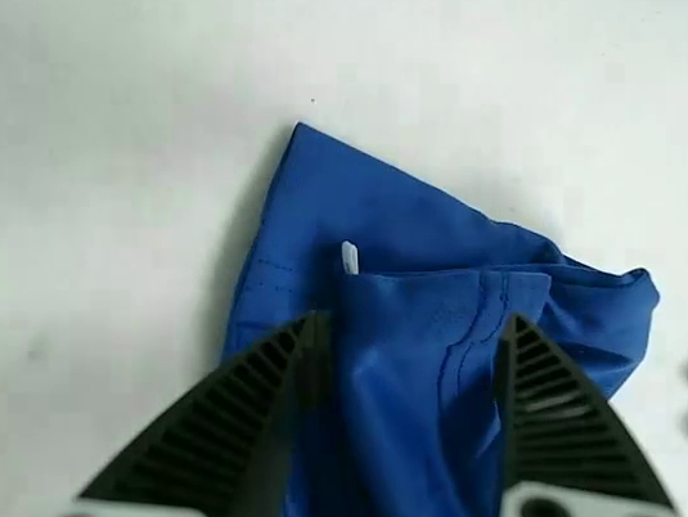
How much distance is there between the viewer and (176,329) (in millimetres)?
184

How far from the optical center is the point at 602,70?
0.23 meters

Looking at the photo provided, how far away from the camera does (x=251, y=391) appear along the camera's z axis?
105 millimetres

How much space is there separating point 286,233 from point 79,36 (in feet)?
0.28

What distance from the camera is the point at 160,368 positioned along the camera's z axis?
183 millimetres

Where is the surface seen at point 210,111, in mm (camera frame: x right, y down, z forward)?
(-42, -47, 185)

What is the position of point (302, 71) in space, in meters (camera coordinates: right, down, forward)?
(-0.014, -0.063, 0.193)

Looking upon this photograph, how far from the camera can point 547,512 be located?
7.7cm

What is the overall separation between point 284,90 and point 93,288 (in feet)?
0.28

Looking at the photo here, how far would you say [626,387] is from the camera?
9.44 inches

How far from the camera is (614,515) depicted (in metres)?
0.07

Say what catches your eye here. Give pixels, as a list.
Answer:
- blue cloth (408,327)

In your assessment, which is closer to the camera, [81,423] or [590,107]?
[81,423]

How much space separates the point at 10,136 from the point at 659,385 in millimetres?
257

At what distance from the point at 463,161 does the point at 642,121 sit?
0.09 meters

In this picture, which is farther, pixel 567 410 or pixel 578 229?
pixel 578 229

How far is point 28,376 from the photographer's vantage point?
17.1 cm

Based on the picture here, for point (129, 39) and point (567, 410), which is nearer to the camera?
point (567, 410)
